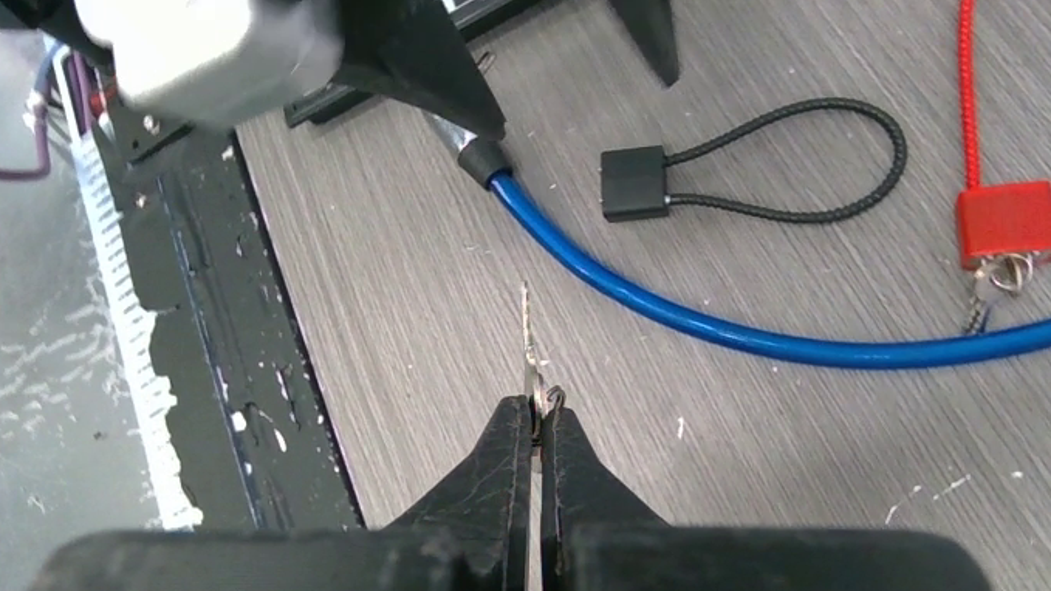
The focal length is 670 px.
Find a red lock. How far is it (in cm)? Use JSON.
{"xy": [1006, 218], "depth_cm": 27.1}
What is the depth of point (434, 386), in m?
0.363
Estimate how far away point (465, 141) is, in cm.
35.3
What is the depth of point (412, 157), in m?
0.392
